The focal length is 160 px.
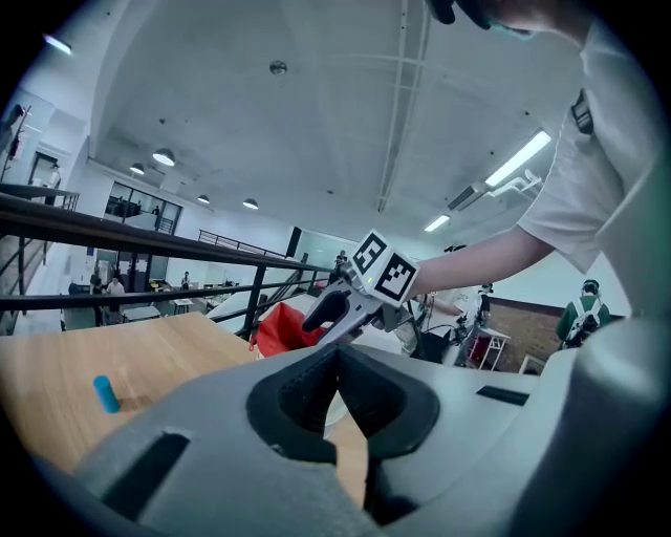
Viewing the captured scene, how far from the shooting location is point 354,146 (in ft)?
9.184

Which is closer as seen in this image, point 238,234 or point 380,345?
point 380,345

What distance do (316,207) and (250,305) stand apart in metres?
4.948

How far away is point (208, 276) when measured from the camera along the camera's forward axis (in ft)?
18.112

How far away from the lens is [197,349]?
0.327 metres

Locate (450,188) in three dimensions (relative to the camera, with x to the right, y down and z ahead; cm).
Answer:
(268.4, -180.6, 299.6)

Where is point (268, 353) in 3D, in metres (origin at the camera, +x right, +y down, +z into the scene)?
(-0.089, 0.119, 0.188)

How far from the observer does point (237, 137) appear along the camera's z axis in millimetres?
2888

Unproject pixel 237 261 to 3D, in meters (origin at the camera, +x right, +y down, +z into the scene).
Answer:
(-0.543, -0.022, 0.803)

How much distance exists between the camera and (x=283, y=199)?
5.464m

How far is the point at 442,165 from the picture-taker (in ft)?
8.075

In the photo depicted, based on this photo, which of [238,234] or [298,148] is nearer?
[298,148]

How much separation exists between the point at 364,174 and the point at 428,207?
6.939 ft

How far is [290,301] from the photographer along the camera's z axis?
119.4cm

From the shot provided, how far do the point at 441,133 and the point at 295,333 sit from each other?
3.241m

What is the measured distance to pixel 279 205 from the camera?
545.4 centimetres

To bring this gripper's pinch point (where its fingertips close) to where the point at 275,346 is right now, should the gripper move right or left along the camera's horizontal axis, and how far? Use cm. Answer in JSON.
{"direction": "left", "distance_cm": 8.7}

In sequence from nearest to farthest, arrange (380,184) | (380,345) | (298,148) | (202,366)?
(202,366), (380,345), (298,148), (380,184)

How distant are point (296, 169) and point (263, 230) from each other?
8.804 feet

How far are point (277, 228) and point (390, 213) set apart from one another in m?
4.199

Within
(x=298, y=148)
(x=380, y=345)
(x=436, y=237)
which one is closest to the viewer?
(x=380, y=345)

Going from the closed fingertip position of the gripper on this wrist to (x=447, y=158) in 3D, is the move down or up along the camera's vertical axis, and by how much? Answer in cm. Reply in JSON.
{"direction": "up", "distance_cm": 205.9}

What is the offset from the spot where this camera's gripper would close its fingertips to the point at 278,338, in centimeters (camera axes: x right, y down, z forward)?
(-9.1, 5.4, 10.5)

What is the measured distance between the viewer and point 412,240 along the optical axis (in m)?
5.257

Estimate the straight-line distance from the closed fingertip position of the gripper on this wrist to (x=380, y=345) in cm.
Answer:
90.9

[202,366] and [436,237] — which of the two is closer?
[202,366]

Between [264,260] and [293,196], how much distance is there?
16.737 feet
